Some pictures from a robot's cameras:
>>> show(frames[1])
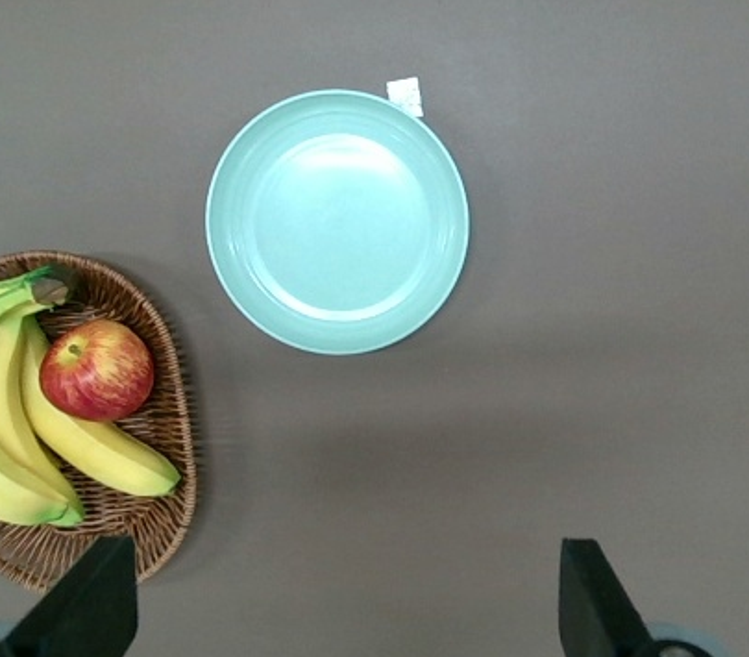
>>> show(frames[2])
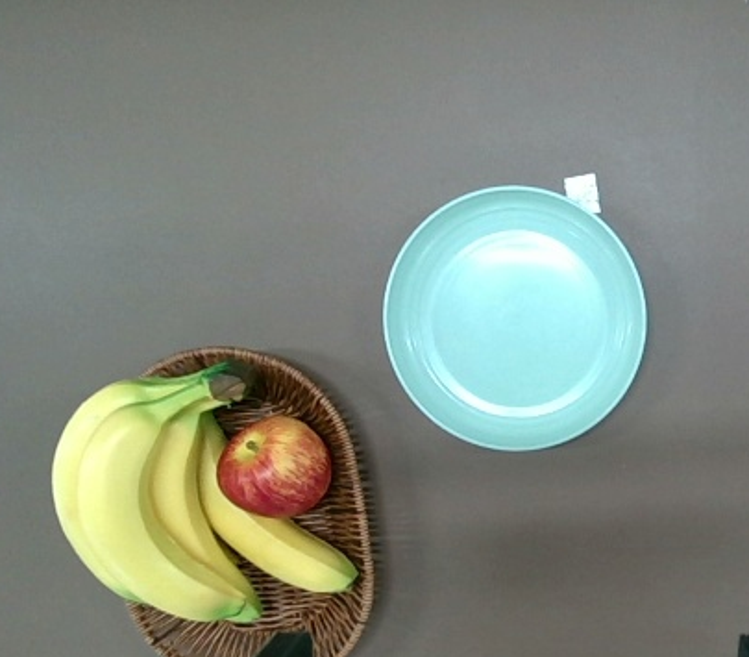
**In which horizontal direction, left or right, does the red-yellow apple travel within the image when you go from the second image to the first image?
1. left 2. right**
1. left

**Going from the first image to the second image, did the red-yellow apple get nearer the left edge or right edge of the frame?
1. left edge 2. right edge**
2. right edge

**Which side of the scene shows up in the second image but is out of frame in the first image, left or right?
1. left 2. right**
1. left

